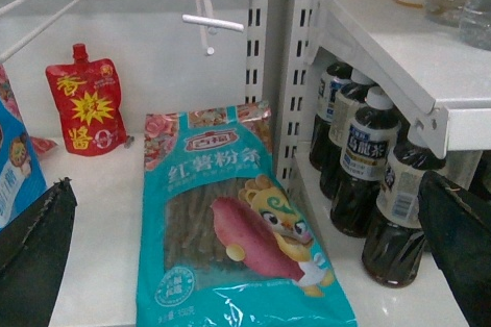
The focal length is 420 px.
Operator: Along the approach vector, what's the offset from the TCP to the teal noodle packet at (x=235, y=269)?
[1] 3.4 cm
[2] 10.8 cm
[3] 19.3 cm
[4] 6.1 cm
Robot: 3
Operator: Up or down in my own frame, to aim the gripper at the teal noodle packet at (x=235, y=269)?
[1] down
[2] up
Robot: 1
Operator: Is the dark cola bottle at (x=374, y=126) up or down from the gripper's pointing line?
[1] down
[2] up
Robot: 1
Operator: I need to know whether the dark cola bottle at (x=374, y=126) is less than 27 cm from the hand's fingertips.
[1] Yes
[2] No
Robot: 2
